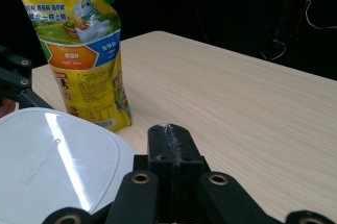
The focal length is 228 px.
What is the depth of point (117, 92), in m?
0.30
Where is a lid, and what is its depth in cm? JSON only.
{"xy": [32, 167], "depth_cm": 11.3}
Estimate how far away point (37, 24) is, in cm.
25.6
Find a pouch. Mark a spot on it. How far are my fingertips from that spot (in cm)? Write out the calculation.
Where the fingertips would meet: at (161, 138), depth ≈ 11.2 cm
Pouch: at (83, 57), depth ≈ 26.1 cm
Forward = object depth - fingertip depth = 26.1 - 11.2 = 14.9 cm
Right of the fingertips ≈ -7.7 cm
Down from the fingertips ≈ -8.4 cm
Straight-line distance = √(forward² + right² + down²) = √(14.9² + (-7.7)² + (-8.4)²) = 18.8 cm
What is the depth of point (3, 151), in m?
0.12
